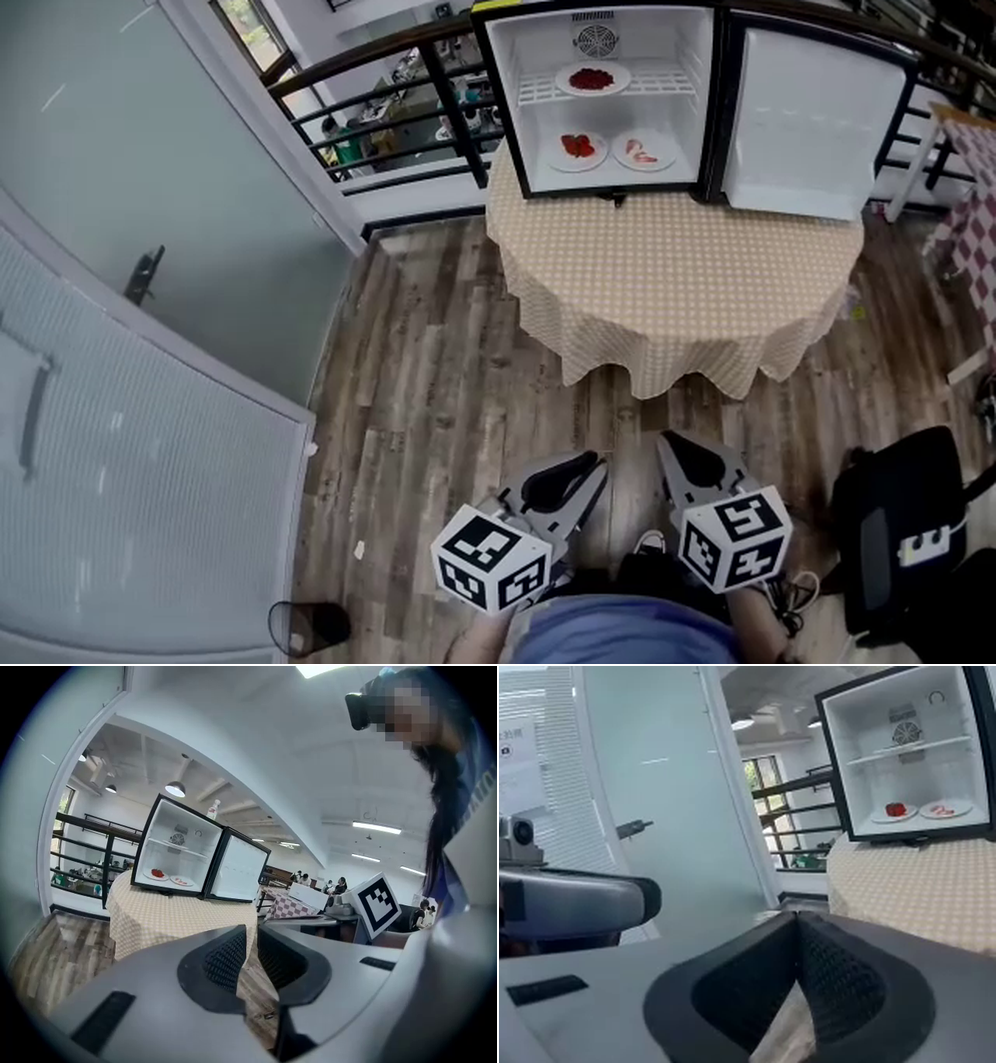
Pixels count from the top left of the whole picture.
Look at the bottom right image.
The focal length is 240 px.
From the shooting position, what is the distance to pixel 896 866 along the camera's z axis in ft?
1.732

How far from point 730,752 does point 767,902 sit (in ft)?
4.232

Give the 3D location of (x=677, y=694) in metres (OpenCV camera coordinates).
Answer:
(-0.566, -1.165, 1.424)

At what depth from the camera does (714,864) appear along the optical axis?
176.6 centimetres

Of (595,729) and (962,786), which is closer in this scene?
(962,786)

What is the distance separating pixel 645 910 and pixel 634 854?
139.7 centimetres

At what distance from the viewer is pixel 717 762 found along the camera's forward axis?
67.75 inches

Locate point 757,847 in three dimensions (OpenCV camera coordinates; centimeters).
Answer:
(7.4, -13.7, 194.4)

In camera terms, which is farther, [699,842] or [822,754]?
[822,754]

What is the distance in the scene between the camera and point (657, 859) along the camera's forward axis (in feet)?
4.876

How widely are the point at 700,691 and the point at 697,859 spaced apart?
1.278 meters

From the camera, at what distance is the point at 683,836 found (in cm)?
159.2

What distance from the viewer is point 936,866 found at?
44.5 centimetres

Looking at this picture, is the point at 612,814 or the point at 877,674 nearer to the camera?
the point at 877,674

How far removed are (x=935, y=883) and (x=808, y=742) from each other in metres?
4.388

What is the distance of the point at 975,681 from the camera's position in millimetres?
240

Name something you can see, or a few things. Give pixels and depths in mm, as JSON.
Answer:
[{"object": "fridge", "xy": [982, 734], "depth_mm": 294}]

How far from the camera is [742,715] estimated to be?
3612mm
